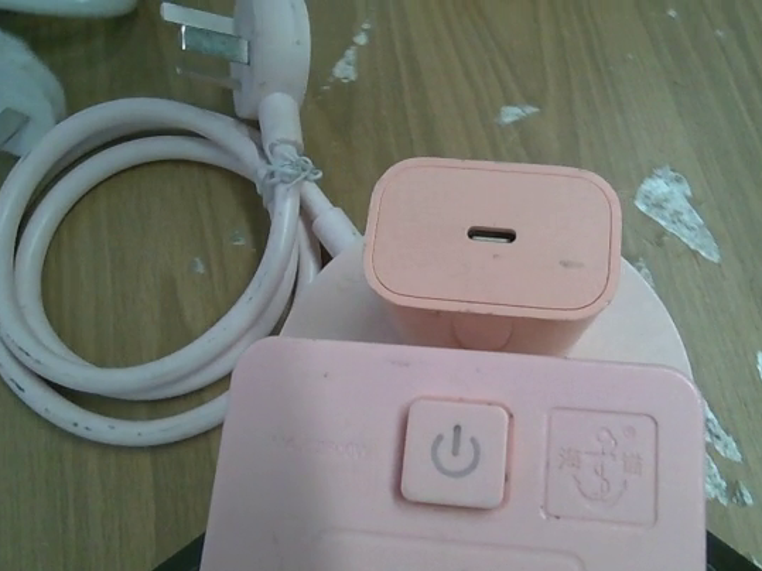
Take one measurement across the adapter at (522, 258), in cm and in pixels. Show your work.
Physical span ≈ 4.2 cm
Opposite edges: (367, 248), (619, 265)
Span in pixels = √((619 - 367)² + (265 - 248)²) = 253 px
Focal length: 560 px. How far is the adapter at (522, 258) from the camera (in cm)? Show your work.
Depth = focal length × physical span / span in pixels = 560 × 4.2 / 253 = 9.3 cm
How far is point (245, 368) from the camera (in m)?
0.070
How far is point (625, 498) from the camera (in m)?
0.064
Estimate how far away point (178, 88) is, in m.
0.186
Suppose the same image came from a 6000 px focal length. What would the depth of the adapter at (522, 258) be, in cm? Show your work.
Depth = focal length × physical span / span in pixels = 6000 × 4.2 / 253 = 99.6 cm
